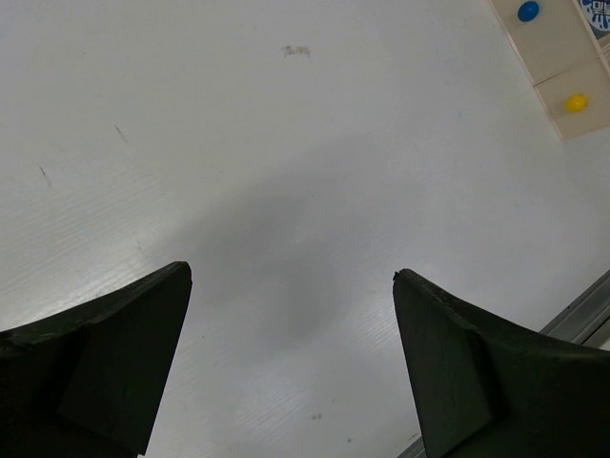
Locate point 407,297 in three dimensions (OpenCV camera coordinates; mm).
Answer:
(35, 22, 129)

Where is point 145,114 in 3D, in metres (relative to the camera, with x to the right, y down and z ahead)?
(-0.132, -0.097, 0.307)

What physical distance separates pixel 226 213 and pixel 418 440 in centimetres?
28.8

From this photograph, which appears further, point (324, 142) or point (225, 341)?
point (324, 142)

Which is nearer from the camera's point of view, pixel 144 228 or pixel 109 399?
pixel 109 399

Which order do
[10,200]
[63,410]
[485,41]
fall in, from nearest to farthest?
1. [63,410]
2. [10,200]
3. [485,41]

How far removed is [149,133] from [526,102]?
410 millimetres

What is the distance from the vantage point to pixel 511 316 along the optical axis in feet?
1.331

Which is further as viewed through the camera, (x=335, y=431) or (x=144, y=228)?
(x=335, y=431)

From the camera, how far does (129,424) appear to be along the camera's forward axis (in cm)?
10.2

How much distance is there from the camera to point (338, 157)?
0.355m

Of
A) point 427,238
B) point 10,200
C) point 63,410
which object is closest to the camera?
point 63,410

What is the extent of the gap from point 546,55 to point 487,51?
0.061m

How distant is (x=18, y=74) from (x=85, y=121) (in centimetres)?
5.6

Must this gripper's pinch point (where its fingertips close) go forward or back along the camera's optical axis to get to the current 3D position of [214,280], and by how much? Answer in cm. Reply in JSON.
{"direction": "forward", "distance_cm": 16.6}

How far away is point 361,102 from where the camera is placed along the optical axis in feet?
1.202

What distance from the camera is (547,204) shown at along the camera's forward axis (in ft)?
1.409

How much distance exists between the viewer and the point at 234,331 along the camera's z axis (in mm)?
318

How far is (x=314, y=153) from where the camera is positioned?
1.144 feet

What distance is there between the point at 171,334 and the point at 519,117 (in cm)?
44.7

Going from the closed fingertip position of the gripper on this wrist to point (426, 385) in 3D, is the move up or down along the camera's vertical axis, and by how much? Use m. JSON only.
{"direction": "down", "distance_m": 0.028}

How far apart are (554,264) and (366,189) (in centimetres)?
25.0

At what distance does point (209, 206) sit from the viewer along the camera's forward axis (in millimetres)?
318

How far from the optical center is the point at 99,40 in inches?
11.82

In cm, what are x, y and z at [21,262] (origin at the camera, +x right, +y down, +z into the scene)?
(-21.1, 2.3, 27.5)

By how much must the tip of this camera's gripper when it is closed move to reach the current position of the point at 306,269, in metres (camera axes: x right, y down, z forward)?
(0.007, 0.017, 0.190)

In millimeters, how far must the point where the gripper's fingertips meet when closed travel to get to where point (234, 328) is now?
189
